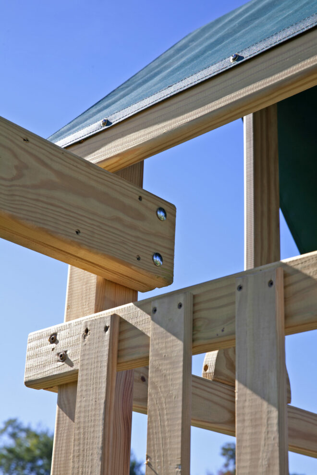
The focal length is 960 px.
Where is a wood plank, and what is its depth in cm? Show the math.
Pixel: (261, 187)
Edges: (259, 265), (262, 110)
Size in pixels = sqrt((262 - 259)^2 + (265 - 110)^2) = 155 px
True size: about 42.0 cm
Depth = focal length * true size / size in pixels = 960 * 42.0 / 155 = 260.1 cm
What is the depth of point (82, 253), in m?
2.09
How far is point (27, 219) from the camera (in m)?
2.01
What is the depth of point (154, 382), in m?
1.94
